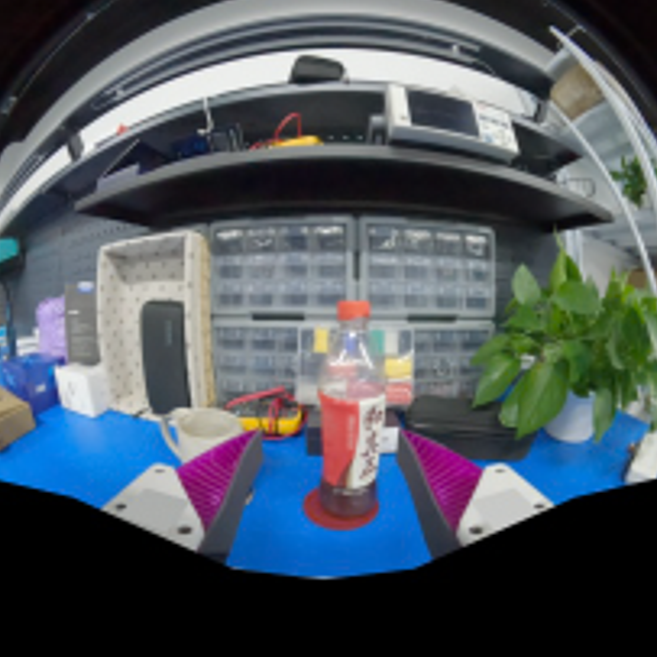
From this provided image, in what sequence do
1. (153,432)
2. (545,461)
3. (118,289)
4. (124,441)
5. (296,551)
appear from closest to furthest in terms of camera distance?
(296,551), (545,461), (124,441), (153,432), (118,289)

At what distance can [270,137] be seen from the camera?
1.934 ft

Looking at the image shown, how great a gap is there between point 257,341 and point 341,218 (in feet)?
0.909

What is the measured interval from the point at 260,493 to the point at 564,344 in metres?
0.420

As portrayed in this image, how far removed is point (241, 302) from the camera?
0.517 meters

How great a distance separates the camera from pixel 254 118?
498 millimetres

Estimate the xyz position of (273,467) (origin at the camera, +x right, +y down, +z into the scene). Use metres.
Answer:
(-0.078, 0.198, 0.363)

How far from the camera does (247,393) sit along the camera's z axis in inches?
21.18

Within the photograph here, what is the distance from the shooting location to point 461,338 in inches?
20.16

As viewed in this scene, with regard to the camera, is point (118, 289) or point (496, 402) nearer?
point (496, 402)

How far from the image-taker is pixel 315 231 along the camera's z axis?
49.4cm

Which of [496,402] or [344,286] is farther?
[344,286]

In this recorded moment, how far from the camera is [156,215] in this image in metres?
0.607

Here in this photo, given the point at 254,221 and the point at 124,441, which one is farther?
the point at 254,221

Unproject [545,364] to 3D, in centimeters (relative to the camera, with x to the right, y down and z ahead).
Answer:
(27.9, 4.8, 28.0)

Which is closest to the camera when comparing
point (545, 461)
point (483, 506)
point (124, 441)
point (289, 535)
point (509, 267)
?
point (483, 506)

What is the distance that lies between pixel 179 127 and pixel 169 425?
26.16 inches

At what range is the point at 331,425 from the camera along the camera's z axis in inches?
9.19

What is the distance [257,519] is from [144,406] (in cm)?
39.6

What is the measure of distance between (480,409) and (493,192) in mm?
390

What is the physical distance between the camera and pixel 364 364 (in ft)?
0.744

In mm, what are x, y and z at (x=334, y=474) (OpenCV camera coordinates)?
(6, 138, 243)

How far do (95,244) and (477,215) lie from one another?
4.008 feet
